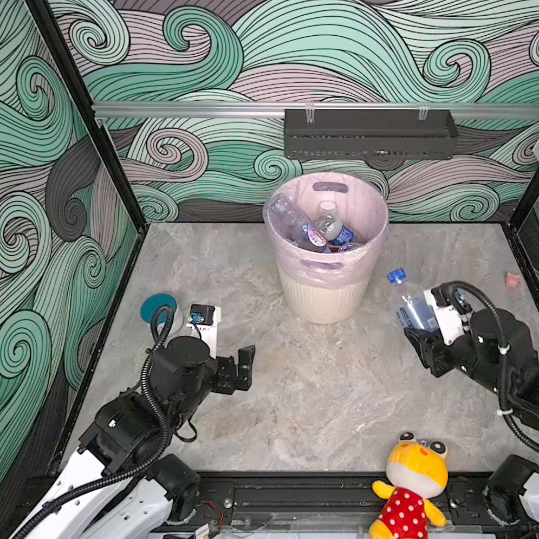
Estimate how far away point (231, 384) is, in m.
0.627
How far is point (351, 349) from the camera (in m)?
0.965
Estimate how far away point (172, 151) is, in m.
1.087
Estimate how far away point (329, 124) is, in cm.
96.6
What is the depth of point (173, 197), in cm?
120.1
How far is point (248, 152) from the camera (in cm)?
108.8
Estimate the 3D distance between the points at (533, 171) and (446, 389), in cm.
68.3
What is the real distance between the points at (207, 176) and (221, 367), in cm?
67.8
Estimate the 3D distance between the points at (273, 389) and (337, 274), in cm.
32.5
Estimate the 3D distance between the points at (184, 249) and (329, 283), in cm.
55.2
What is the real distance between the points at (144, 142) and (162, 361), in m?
0.759
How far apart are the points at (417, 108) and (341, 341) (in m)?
0.602
